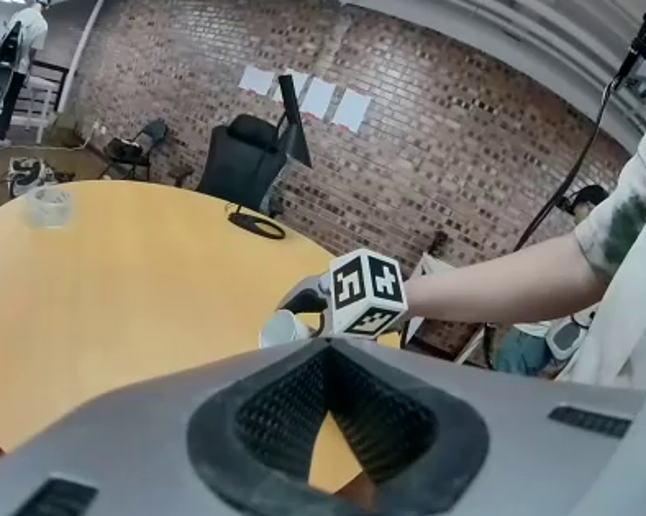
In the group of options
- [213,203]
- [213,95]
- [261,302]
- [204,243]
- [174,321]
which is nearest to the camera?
[174,321]

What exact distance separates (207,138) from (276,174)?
98.7 cm

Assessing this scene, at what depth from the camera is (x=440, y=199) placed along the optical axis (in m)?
1.676

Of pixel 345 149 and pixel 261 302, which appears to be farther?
pixel 345 149

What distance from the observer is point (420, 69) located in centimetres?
143.1

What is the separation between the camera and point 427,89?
146.7cm

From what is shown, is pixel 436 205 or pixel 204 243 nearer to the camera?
pixel 204 243

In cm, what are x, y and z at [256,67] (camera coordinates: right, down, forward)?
(-56.7, -157.8, 167.3)

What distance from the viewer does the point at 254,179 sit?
1.467m

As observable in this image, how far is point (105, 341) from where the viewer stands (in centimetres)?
26.6

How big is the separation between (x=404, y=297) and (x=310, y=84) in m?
1.955

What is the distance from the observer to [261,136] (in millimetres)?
1376

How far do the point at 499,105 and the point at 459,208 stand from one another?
84.1cm

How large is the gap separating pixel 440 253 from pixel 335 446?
1751mm

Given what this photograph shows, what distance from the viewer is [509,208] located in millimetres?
1562

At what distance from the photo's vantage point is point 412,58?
4.647 ft

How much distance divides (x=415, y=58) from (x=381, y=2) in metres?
0.569

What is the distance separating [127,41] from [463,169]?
12.829 ft

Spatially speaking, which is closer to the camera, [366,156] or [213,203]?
[213,203]

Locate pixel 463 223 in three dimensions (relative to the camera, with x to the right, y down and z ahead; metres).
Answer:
(1.043, -0.237, 1.683)

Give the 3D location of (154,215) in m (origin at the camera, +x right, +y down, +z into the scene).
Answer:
(-0.463, -0.107, 0.599)

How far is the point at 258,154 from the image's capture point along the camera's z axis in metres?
1.420

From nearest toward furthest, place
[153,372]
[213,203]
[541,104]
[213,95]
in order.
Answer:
1. [153,372]
2. [213,203]
3. [541,104]
4. [213,95]
